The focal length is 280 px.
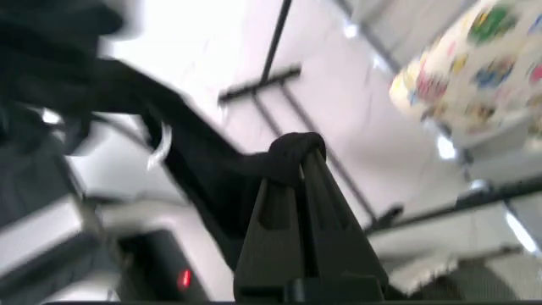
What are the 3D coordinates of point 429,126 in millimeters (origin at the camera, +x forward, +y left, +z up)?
(1301, -770, 123)

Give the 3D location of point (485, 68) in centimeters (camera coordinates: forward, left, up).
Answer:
(40.0, -32.2, 12.5)

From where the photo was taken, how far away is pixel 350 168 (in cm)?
111.5

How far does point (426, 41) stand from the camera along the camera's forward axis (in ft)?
4.021

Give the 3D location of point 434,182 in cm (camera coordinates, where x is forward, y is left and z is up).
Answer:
(117.6, -71.8, -13.0)

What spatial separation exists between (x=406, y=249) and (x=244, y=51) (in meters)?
1.060

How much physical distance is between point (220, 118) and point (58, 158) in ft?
2.230

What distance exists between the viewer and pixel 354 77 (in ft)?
4.339

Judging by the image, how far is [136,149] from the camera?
3.093 ft

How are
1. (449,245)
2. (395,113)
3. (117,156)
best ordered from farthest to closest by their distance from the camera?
(395,113)
(449,245)
(117,156)

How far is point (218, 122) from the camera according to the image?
1.065m

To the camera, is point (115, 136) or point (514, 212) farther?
point (514, 212)

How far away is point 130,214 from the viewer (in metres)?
0.633

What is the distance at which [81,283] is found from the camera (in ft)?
1.252

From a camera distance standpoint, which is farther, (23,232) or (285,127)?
(285,127)

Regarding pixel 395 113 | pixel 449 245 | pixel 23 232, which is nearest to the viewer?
pixel 23 232

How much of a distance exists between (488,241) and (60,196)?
1.438m

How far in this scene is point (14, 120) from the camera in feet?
1.384

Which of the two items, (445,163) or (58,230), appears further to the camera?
(445,163)

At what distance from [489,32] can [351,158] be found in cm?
79.8

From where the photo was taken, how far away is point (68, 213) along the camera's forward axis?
0.390 metres

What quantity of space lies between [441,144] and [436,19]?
0.552 meters

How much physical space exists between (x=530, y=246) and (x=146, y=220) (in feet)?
4.898
